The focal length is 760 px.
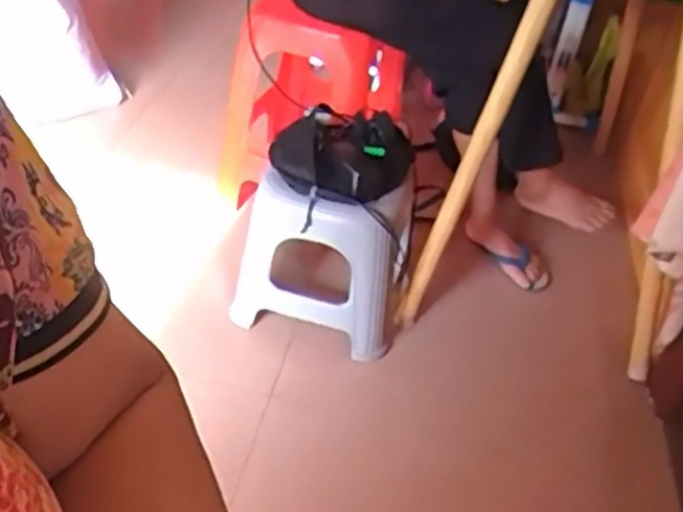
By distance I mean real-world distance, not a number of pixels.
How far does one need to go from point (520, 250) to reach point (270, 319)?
631 mm

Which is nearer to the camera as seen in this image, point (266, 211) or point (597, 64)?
point (266, 211)

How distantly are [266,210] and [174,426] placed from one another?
106.3cm

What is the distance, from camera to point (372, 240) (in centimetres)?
131.7

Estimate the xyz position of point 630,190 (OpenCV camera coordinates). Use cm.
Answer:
(80.5, -18.3, 216.8)

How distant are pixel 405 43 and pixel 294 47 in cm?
23.1

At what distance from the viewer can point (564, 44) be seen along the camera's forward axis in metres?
2.165

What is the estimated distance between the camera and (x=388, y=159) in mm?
1362

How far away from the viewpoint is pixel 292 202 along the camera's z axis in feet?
4.332

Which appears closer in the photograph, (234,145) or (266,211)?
(266,211)

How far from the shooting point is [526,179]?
5.731 feet

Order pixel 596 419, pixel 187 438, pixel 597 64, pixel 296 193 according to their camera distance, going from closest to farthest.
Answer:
1. pixel 187 438
2. pixel 296 193
3. pixel 596 419
4. pixel 597 64

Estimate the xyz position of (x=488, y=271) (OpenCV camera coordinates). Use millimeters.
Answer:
(335, 35, 1753)

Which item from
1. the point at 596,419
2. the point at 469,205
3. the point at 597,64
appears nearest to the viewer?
the point at 596,419

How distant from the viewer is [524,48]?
129.0 cm

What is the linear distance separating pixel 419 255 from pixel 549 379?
39.2 centimetres

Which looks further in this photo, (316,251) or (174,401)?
(316,251)

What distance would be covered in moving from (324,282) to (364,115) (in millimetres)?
404

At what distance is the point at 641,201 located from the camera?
212.8 centimetres

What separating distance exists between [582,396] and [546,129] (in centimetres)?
56.1

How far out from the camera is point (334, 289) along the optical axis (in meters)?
1.639

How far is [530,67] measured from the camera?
4.586 ft

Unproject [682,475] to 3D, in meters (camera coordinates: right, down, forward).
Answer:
(0.659, 0.426, 1.506)
